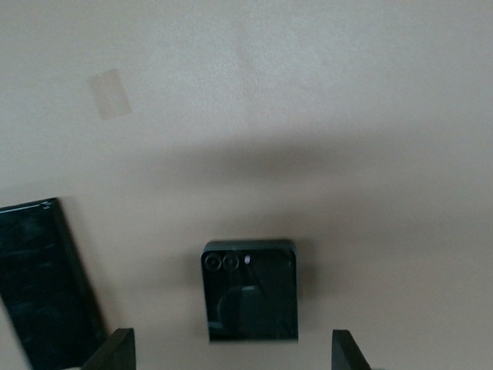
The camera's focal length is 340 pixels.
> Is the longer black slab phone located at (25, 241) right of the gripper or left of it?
left
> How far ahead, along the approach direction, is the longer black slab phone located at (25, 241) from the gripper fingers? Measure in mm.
93mm
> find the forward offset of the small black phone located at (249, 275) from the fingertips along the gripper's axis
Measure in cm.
7.4cm
